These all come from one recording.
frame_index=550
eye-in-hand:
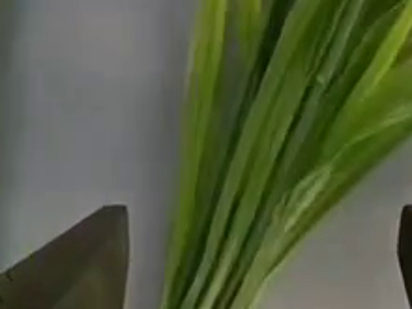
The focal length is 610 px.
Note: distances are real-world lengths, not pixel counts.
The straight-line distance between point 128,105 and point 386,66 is 48 mm.
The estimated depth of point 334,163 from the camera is 113 mm.
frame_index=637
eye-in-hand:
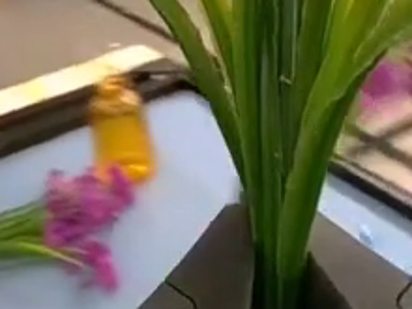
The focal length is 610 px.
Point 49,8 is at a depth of 3655 mm.
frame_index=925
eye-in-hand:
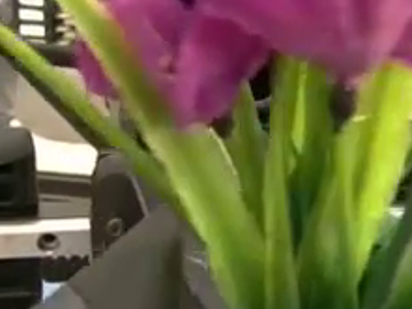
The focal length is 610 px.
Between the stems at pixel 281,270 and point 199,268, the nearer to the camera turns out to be the stems at pixel 281,270.
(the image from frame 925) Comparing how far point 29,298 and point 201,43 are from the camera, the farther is point 29,298.
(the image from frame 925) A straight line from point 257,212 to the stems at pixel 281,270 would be 9 mm long.
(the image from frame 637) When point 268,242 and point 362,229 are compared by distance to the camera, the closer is point 268,242.
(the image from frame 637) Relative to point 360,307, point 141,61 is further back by 836 mm.
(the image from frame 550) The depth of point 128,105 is 116 mm.
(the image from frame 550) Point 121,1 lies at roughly 112 mm from the camera.
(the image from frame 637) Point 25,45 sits 3148 mm from the camera.
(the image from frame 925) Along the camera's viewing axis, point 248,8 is 72 mm out.
